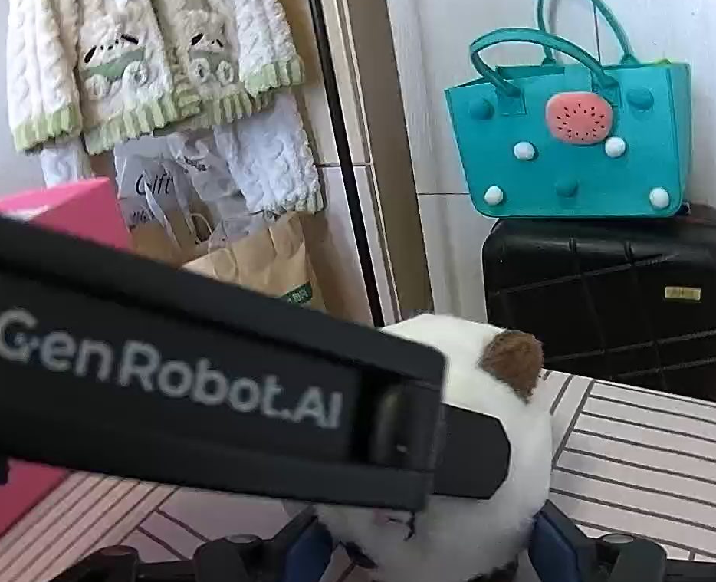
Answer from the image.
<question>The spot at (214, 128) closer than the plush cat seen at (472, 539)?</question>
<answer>No</answer>
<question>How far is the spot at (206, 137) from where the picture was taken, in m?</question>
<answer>Around 1.347 m</answer>
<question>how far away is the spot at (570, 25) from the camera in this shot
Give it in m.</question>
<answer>Around 0.773 m</answer>
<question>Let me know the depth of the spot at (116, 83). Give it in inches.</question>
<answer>Around 36.0 in</answer>
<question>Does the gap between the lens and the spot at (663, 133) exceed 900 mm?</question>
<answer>No</answer>
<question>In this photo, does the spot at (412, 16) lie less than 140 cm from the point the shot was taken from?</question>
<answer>Yes</answer>
